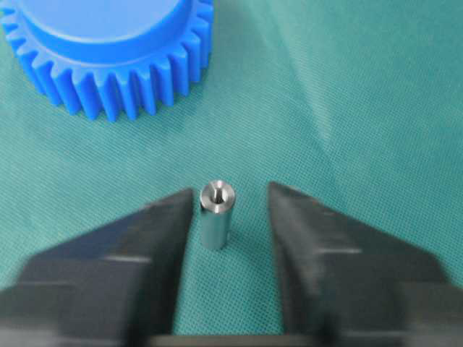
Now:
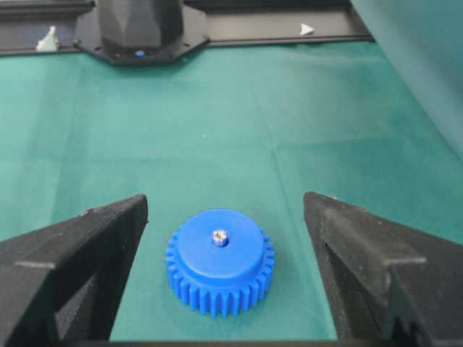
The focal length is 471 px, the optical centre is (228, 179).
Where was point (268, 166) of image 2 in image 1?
out of view
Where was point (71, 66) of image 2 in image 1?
out of view
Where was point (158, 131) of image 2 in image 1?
out of view
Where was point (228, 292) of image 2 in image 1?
[129, 71]
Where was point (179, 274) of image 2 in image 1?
[27, 47]
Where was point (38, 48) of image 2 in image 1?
out of view
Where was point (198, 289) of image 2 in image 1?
[69, 72]
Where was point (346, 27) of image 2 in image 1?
out of view
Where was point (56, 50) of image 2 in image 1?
out of view
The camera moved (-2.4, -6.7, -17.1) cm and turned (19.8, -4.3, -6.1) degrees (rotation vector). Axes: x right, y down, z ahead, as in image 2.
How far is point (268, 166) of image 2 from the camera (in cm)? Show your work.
Match in image 1: out of view, so can't triangulate
Depth ≈ 48.5 cm
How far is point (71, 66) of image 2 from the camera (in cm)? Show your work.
Match in image 1: out of view, so can't triangulate
Depth ≈ 59.3 cm
